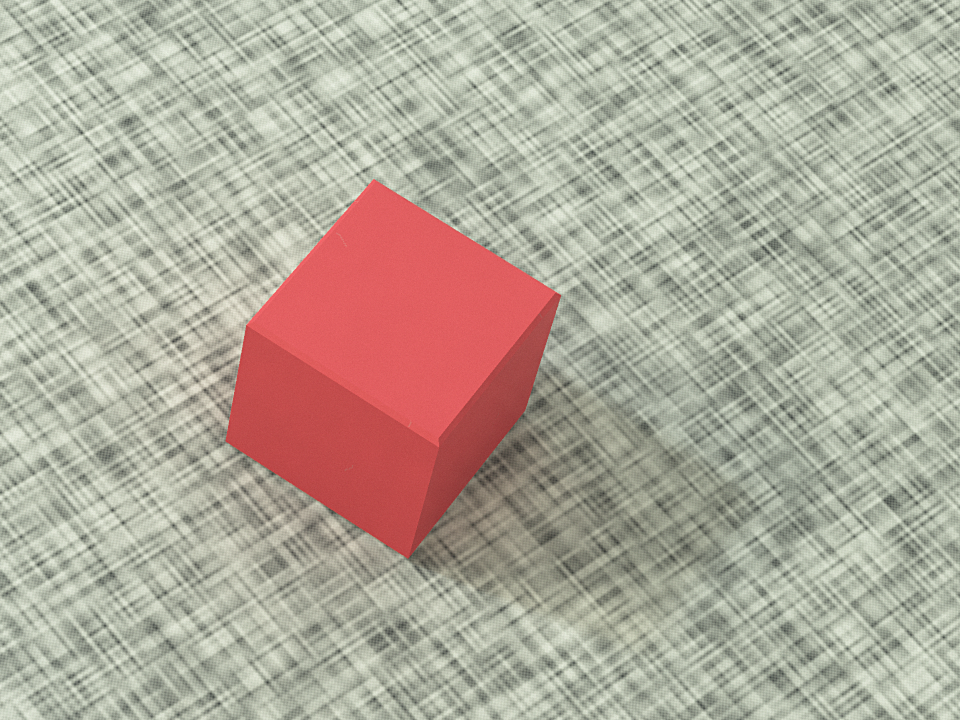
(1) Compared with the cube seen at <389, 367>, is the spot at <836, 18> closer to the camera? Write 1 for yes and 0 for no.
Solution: 0
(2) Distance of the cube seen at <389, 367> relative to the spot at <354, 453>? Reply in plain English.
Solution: Between the spot at <354, 453> and the cube seen at <389, 367>, the distance is 1.1 inches.
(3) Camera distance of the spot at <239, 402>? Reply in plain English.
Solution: The spot at <239, 402> is at a depth of 34.8 inches.
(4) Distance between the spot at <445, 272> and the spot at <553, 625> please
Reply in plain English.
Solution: The spot at <445, 272> and the spot at <553, 625> are 3.8 inches apart.
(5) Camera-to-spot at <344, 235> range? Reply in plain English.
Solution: The camera is separated from the spot at <344, 235> by 34.4 inches.
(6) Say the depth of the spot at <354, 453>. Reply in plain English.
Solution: The camera depth at the spot at <354, 453> is 34.2 inches.
